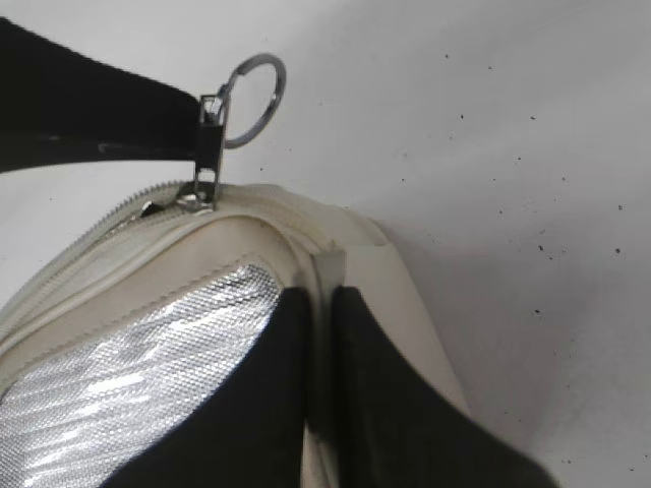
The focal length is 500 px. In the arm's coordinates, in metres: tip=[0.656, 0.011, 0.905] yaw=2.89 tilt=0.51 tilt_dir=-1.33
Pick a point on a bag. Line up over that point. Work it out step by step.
Bag: pixel (262, 340)
Spot straight below the gripper: (382, 284)
Offset right in the image ~ -0.004 m
Offset up in the image ~ 0.003 m
Image right, in the arm's axes = (cos(yaw), sin(yaw)) = (cos(2.89), sin(2.89)) = (-0.969, 0.249)
Image up, in the arm's axes = (-sin(yaw), cos(yaw)) = (-0.249, -0.969)
Move = offset right * image right + offset up * image up = -0.004 * (-0.969, 0.249) + 0.003 * (-0.249, -0.969) = (0.003, -0.004) m
New position = tip + move = (0.656, 0.011) + (0.003, -0.004) = (0.659, 0.007) m
Length of the move = sqrt(0.003**2 + (-0.004)**2) = 0.005 m
Lined up before the move (within 0.02 m)? 0.005 < 0.02, so yes
